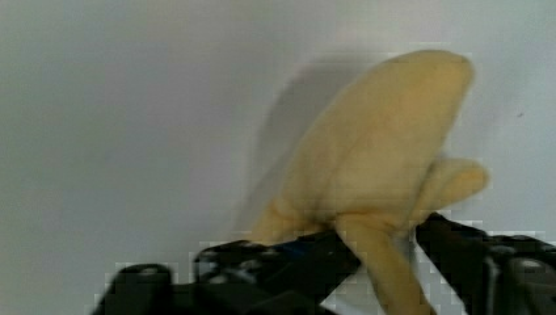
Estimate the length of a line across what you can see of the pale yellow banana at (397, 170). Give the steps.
Physical span ~ 7.8 cm
Opposite edges: (353, 251), (460, 55)
Span in pixels = sqrt((460 - 353)**2 + (251 - 55)**2) = 223 px
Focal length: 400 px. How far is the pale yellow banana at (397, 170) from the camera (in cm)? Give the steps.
Depth = focal length * physical span / span in pixels = 400 * 7.8 / 223 = 14.0 cm
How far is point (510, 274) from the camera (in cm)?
11.0
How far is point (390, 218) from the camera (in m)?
0.144
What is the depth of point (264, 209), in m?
0.163
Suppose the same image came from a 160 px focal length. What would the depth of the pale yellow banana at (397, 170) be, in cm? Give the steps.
Depth = focal length * physical span / span in pixels = 160 * 7.8 / 223 = 5.6 cm
